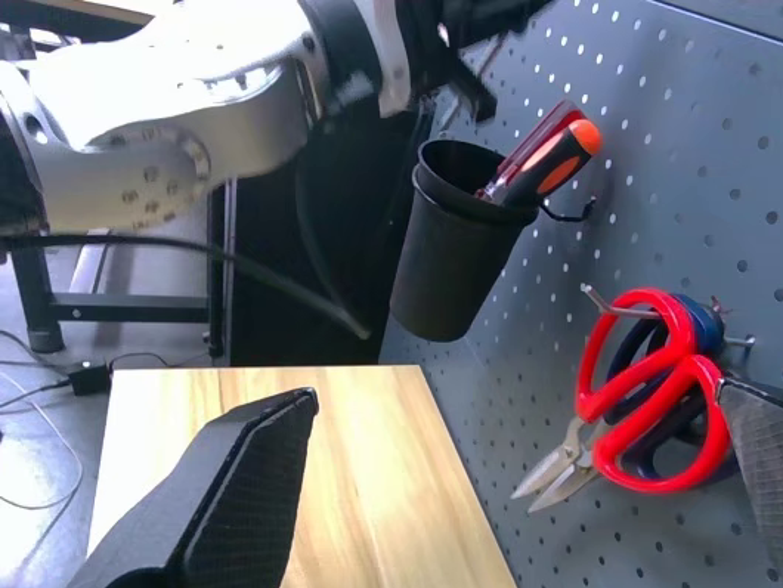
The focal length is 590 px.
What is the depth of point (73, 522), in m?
1.10
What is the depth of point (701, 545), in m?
0.28
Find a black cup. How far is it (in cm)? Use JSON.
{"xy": [461, 237], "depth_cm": 34.4}
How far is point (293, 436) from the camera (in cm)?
9.4
